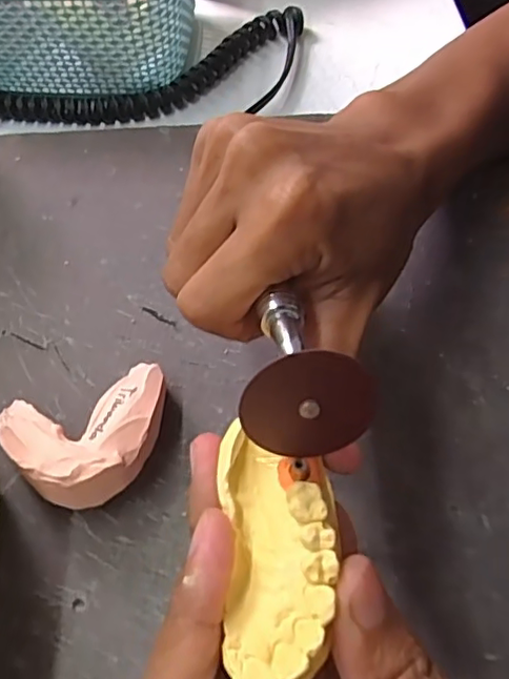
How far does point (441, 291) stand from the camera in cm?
29.5

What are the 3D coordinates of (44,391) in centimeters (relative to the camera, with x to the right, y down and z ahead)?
(-9.5, 2.2, 26.9)

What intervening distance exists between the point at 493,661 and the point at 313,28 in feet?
1.14

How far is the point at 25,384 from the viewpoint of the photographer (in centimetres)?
27.0

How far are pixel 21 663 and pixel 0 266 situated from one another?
17.2 centimetres

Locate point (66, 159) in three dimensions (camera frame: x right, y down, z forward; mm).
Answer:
(-110, -105, 326)

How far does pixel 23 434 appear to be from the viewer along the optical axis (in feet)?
0.77

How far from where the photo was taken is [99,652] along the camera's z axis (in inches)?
9.06

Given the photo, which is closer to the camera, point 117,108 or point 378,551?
point 378,551

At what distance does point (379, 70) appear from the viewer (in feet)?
1.20

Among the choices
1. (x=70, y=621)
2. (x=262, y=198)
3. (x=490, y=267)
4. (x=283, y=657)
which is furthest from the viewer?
(x=490, y=267)

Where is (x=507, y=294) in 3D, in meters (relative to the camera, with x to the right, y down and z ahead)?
(0.117, -0.024, 0.296)

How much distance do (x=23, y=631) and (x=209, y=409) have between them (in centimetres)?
10.5

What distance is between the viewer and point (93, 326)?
0.28 m

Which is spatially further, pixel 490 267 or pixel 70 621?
pixel 490 267

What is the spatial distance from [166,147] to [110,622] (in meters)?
0.23

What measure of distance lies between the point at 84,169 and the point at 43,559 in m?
0.20

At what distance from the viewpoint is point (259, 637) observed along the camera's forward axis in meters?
0.15

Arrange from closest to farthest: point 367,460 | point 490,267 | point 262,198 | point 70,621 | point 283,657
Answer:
point 283,657
point 262,198
point 70,621
point 367,460
point 490,267

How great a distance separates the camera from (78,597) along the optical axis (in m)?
0.24

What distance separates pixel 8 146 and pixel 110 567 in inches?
9.27

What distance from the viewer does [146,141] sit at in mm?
332
